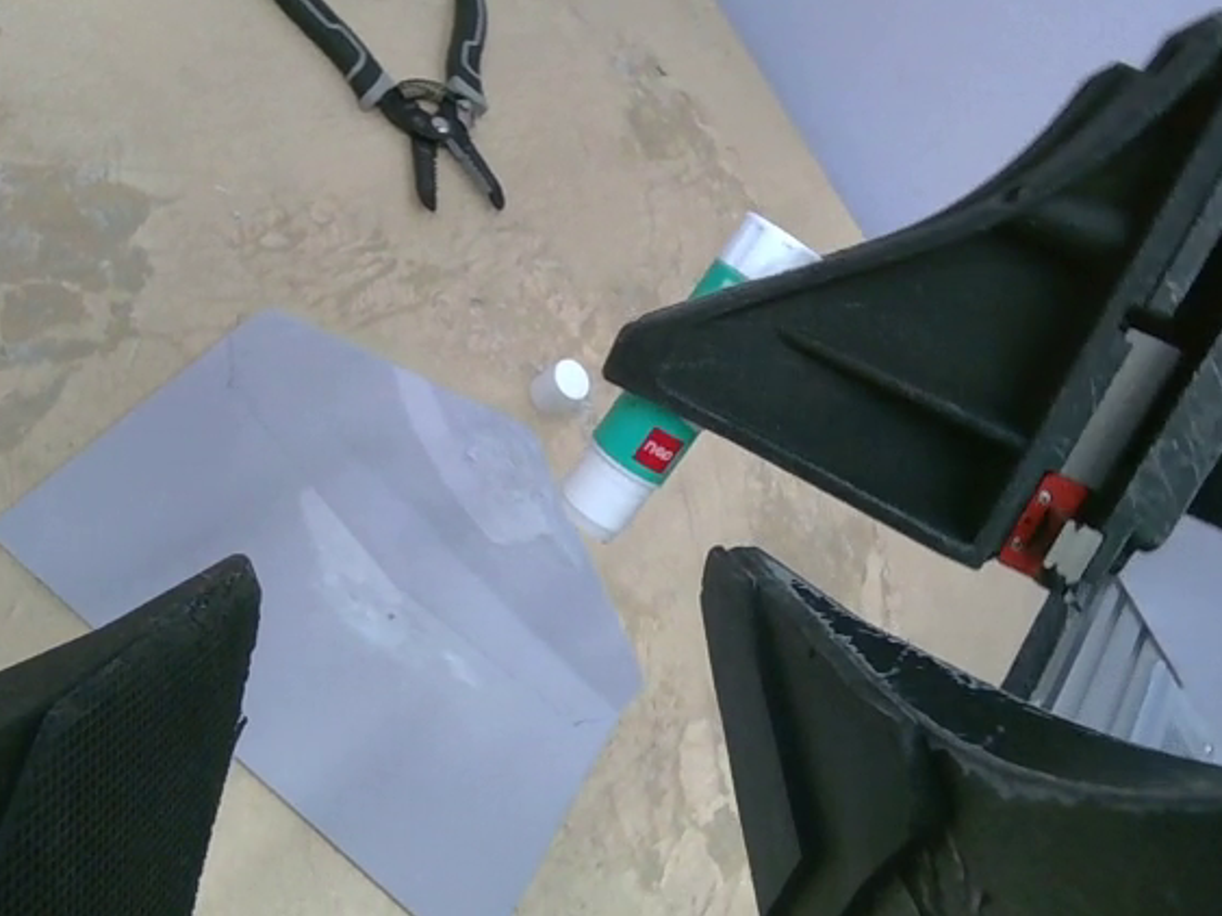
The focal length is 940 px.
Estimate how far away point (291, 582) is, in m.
0.332
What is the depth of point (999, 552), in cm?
16.8
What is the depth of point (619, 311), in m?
0.493
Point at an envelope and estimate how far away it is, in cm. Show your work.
Location: (446, 673)
Endpoints: (159, 390), (583, 776)
Span in the image = √((583 − 159)² + (776 − 390)²) = 573 px
Real span ≈ 21.9 cm
Depth = focal length × real span ÷ span in the image = 940 × 21.9 ÷ 573 = 35.9 cm
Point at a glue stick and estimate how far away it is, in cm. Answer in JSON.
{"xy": [643, 437], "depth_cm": 19.9}
